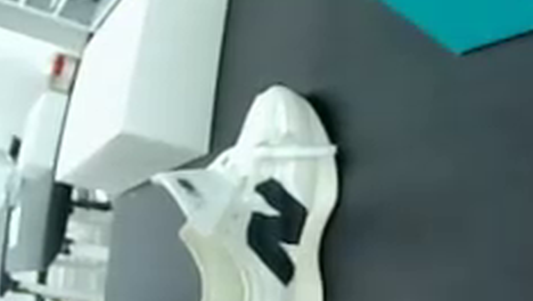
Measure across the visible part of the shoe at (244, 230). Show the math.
True size: about 14.5 cm
Opposite edges: (183, 242), (329, 215)
Size in the image = sqrt((329 - 183)^2 + (242 - 215)^2) = 148 px
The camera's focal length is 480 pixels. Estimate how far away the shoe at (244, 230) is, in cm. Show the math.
Distance from the camera = focal length * true size / size in the image = 480 * 14.5 / 148 = 47.0 cm
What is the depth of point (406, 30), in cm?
45.1
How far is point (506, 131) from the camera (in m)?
0.355
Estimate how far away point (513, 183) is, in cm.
34.3
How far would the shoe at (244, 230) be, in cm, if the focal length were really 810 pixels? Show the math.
Distance from the camera = focal length * true size / size in the image = 810 * 14.5 / 148 = 79.4 cm
